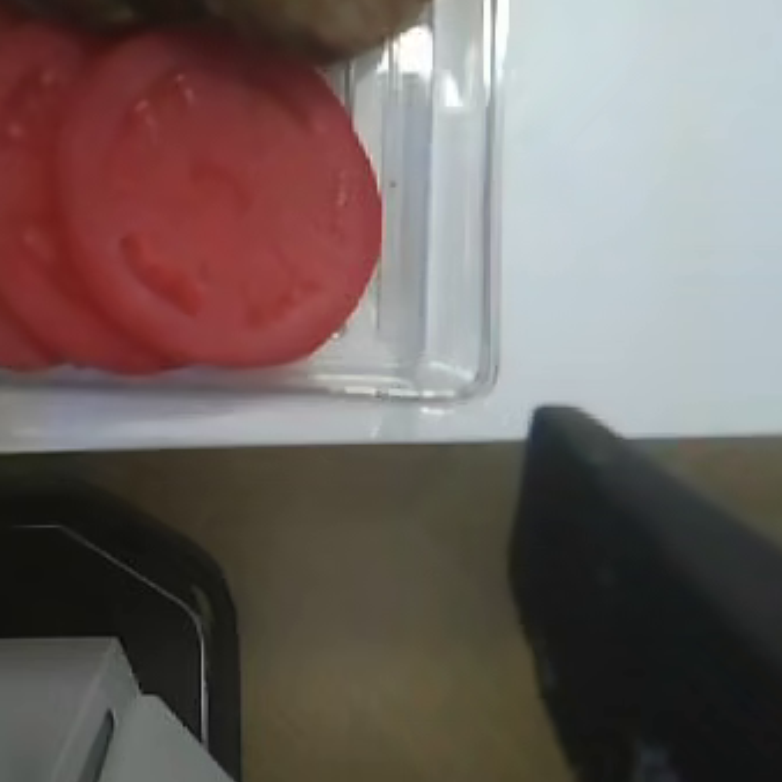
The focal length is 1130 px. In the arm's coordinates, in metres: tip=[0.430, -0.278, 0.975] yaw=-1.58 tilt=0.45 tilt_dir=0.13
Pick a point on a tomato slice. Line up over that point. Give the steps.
Tomato slice: pixel (220, 200)
Spot straight below the gripper: (275, 401)
Gap right in the picture ≈ -0.011 m
Gap up in the picture ≈ 0.046 m
Picture right, in the arm's axes = (cos(yaw), sin(yaw)) = (cos(-1.58), sin(-1.58)) = (-0.009, -1.000)
Picture up, in the arm's axes = (-sin(yaw), cos(yaw)) = (1.000, -0.009)
Move = gap right × picture right + gap up × picture up = -0.011 × (-0.009, -1.000) + 0.046 × (1.000, -0.009) = (0.046, 0.011) m
New position = tip + move = (0.430, -0.278) + (0.046, 0.011) = (0.476, -0.267) m
Distance to move = √(0.046² + 0.011²) = 0.047 m
Lined up before the move (within 0.02 m)? 0.047 ≥ 0.02, so no
